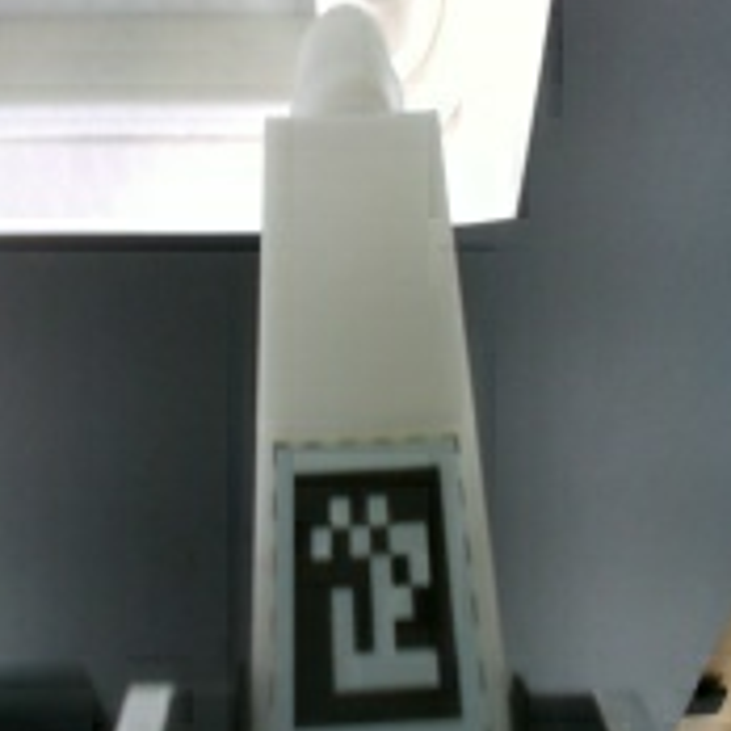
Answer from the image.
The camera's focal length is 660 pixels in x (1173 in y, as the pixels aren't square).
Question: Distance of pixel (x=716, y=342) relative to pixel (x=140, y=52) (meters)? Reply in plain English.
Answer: Best guess: 0.239 meters.

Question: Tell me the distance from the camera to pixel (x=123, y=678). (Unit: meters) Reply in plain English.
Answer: 0.398 meters.

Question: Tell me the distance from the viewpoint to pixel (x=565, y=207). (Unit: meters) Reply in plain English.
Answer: Estimated at 0.254 meters.

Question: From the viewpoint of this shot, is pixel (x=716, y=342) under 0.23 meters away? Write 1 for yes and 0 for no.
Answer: 0

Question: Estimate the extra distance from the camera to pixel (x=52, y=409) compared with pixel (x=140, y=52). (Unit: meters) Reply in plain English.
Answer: by 0.092 meters

